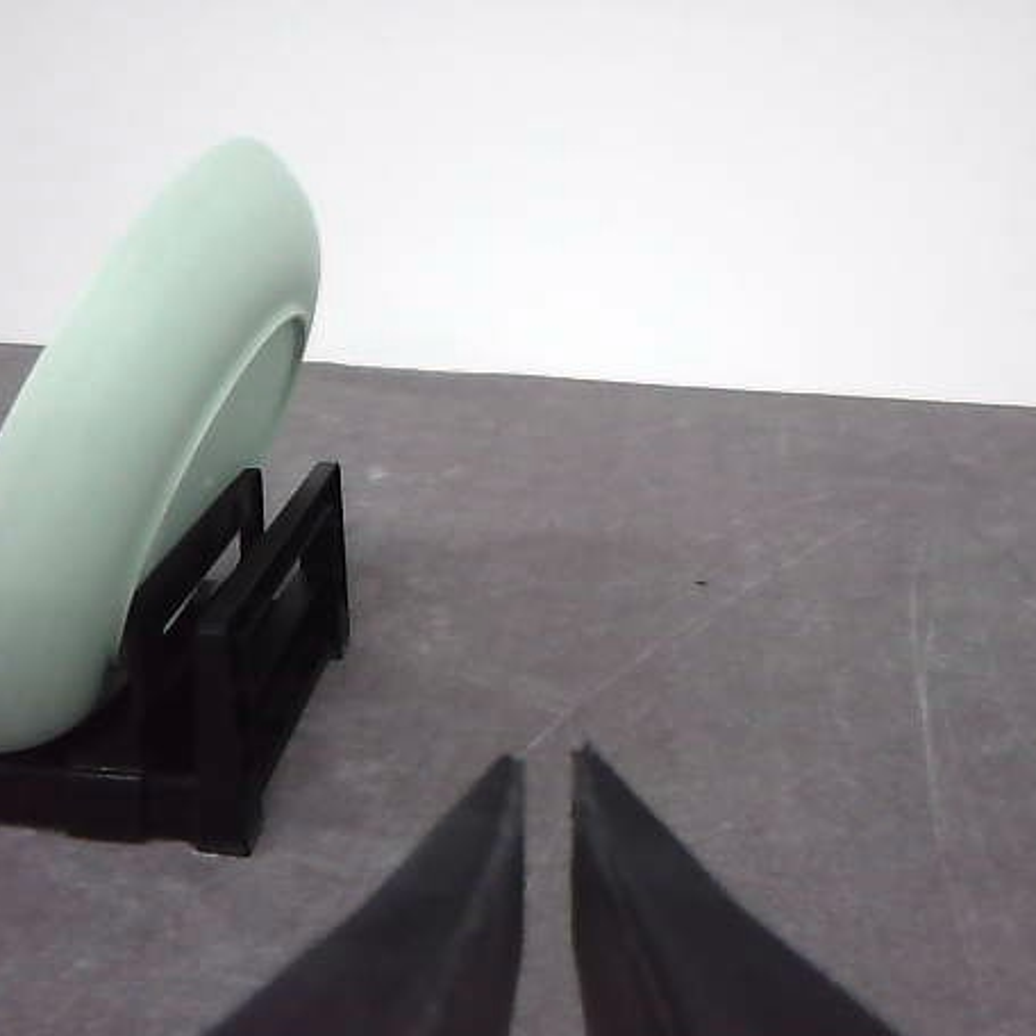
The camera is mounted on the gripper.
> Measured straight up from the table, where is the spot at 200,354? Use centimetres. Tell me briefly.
Relative to the table, the height of the spot at 200,354 is 14.7 cm.
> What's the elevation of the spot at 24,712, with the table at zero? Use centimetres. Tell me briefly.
Measured up from the table, the spot at 24,712 is at 6.0 cm.
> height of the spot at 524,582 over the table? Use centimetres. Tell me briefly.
The spot at 524,582 is 0.0 cm above the table.
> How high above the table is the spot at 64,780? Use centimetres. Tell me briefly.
Relative to the table, the height of the spot at 64,780 is 1.9 cm.
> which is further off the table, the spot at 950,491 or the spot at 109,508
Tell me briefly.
Of the spot at 950,491 and the spot at 109,508, the spot at 109,508 is higher.
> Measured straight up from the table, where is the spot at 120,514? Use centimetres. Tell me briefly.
Relative to the table, the height of the spot at 120,514 is 11.4 cm.
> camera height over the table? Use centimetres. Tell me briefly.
The lens's height over the table is 22.4 cm.
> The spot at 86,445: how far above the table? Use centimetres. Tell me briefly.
Relative to the table, the height of the spot at 86,445 is 13.3 cm.
